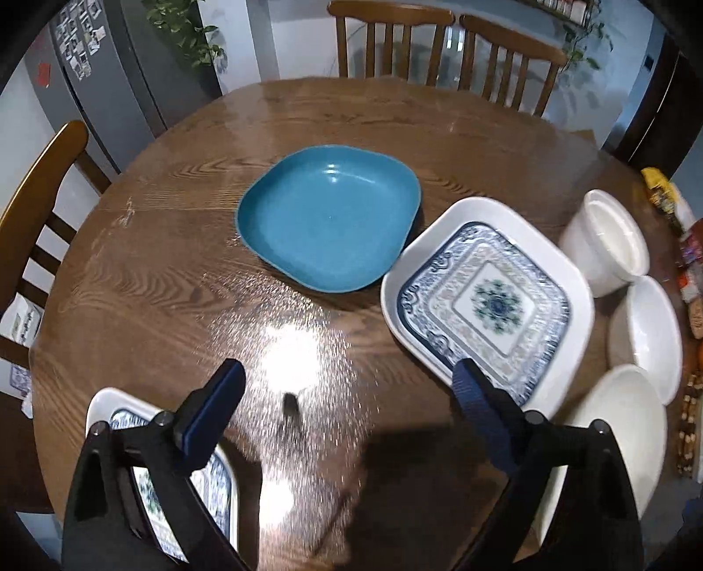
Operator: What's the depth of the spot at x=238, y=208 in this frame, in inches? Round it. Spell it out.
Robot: eight inches
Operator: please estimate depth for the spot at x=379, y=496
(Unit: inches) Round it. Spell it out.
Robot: five inches
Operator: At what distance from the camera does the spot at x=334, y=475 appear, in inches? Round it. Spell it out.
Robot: five inches
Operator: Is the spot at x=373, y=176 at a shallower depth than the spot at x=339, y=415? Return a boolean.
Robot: false
